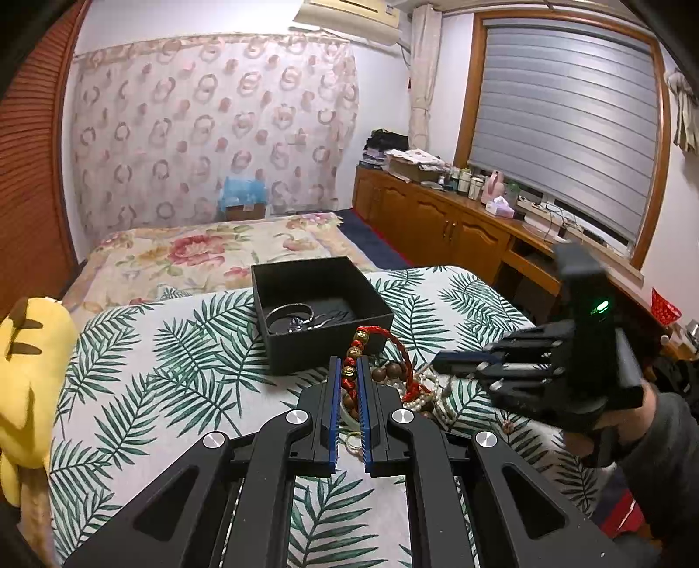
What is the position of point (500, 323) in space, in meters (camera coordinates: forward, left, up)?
(0.383, -0.242, -0.041)

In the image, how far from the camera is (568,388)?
120mm

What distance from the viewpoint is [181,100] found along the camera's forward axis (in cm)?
121.4

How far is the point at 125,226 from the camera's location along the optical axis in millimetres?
1462

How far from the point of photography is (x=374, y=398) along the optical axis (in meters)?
0.093

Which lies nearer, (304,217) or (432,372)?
(432,372)

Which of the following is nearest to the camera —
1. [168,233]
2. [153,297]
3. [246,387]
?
[246,387]

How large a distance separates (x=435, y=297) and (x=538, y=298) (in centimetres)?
136.8

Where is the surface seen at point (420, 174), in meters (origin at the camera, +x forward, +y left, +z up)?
(1.642, -0.482, 0.837)

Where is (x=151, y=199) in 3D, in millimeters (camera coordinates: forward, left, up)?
(1493, 1461, 723)

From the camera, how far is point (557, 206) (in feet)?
4.101

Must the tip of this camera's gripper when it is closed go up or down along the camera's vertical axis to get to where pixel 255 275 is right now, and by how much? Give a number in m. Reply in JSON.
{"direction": "up", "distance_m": 0.062}

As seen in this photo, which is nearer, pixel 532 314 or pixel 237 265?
pixel 237 265

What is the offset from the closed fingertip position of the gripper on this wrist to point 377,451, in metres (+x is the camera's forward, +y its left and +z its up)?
(-0.061, -0.009, -0.011)

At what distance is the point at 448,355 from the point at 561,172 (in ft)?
5.633

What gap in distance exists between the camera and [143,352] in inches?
9.35

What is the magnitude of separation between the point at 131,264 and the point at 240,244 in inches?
19.99

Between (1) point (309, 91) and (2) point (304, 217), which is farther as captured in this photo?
(1) point (309, 91)

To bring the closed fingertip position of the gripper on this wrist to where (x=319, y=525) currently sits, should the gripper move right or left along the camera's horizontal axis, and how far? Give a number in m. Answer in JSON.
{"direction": "left", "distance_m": 0.021}

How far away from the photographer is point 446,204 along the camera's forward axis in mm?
1480

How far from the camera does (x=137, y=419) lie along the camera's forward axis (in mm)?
174

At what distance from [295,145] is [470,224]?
4.683 ft

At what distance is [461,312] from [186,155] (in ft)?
6.626

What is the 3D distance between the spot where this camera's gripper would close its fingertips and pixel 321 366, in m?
0.149

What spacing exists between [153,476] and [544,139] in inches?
81.60

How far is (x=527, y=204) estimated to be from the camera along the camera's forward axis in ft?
4.492

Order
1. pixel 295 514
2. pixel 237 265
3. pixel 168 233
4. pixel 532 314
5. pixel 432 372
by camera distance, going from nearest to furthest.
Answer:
pixel 295 514
pixel 432 372
pixel 237 265
pixel 168 233
pixel 532 314
